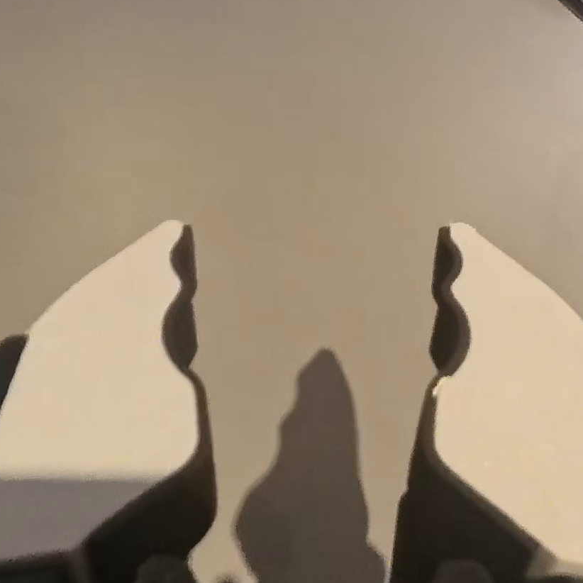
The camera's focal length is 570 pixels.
In this picture, how far from the camera is the spot at pixel (77, 537)? A rough figure will do. Answer: 6 centimetres
For the spot at pixel (112, 193) and the spot at pixel (368, 435), whose distance to the camera is larger? Answer: the spot at pixel (112, 193)
Can you see whether the spot at pixel (60, 240) or the spot at pixel (425, 534) is farther from the camera? Answer: the spot at pixel (60, 240)
